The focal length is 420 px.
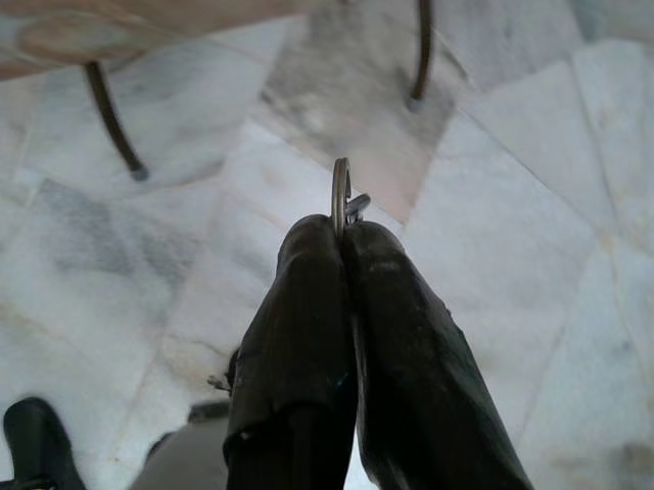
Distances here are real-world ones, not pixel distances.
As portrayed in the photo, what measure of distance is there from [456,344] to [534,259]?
0.729 meters

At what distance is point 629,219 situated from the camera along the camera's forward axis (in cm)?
72.7

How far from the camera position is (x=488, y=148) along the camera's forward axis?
71.9 cm

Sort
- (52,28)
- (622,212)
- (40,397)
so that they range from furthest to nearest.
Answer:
1. (622,212)
2. (40,397)
3. (52,28)

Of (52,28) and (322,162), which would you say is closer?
(52,28)

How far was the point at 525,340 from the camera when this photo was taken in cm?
69.3

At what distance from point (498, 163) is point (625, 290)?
1.017 ft

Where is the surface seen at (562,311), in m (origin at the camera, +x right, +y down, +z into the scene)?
(0.410, 0.127, 0.703)

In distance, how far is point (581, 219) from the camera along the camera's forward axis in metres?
0.723

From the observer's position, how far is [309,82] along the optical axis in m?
0.712

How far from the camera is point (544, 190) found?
0.721 meters

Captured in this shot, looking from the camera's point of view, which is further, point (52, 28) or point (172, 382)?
point (172, 382)

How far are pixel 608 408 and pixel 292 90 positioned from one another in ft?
2.503

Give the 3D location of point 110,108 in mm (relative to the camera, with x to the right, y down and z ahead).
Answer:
(-283, -172, 547)

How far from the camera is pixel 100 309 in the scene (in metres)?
0.645

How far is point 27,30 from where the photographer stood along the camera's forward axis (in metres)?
0.375

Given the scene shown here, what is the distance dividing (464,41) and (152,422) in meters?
0.826

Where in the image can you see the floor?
(530, 306)
